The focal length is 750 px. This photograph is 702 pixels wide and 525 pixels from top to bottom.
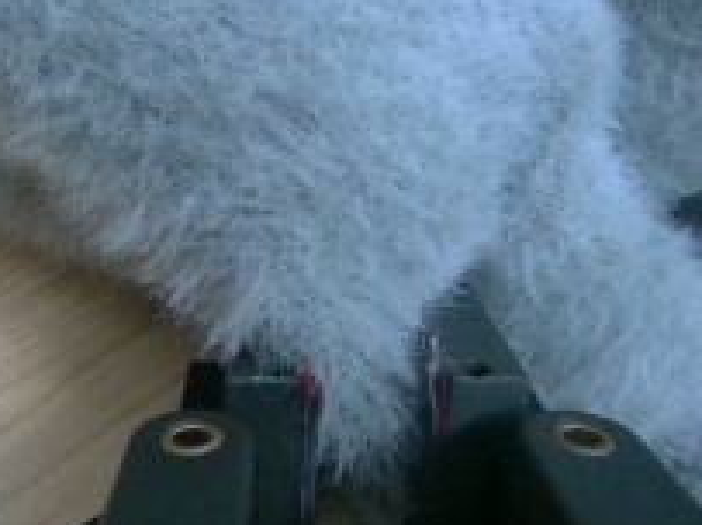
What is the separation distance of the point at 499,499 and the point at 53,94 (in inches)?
2.52

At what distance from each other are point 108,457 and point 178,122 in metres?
0.055

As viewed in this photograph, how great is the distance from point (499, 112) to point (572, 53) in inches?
0.44

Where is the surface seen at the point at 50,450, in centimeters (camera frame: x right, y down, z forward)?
(-4.4, 2.8, 10.5)

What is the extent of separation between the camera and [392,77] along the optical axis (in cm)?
10.1

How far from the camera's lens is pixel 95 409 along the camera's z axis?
110 millimetres

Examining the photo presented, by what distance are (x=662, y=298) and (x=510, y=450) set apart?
0.038 m

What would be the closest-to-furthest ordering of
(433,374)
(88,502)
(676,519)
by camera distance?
1. (676,519)
2. (433,374)
3. (88,502)

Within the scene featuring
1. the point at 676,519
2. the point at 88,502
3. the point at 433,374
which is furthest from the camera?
the point at 88,502

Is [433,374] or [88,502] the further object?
[88,502]

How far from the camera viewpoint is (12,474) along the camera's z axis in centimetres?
10.2

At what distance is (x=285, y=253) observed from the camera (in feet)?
0.274

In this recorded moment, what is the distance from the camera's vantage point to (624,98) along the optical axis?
0.333ft

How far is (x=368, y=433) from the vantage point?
0.086 m

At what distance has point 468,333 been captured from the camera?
0.288 feet

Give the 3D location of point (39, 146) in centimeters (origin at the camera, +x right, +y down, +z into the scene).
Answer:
(-3.5, -1.3, 8.1)

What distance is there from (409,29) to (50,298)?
6.8 cm

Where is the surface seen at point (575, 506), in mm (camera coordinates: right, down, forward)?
(18, 20, 61)

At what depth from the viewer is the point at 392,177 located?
0.088 meters

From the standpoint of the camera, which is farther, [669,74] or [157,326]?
[157,326]

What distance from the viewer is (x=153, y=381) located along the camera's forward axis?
116 millimetres

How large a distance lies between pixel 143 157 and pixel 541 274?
5.2cm
